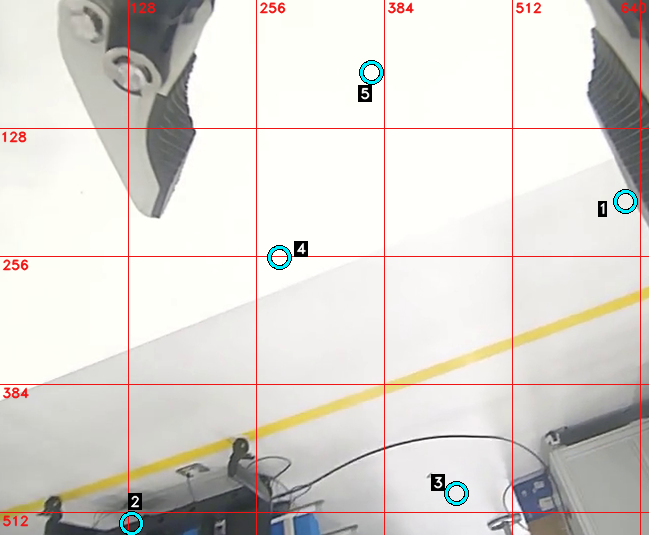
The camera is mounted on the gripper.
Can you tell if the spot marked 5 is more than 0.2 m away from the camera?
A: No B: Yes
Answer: B: Yes
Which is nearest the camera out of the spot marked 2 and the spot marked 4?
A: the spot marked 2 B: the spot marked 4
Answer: B: the spot marked 4
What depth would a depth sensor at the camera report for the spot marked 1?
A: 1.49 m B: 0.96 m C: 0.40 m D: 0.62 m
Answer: A: 1.49 m
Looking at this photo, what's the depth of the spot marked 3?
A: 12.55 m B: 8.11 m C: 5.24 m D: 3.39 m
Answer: D: 3.39 m
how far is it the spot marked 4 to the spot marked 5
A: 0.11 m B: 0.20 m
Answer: B: 0.20 m
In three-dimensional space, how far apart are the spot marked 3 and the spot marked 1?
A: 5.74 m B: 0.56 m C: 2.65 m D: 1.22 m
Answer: C: 2.65 m
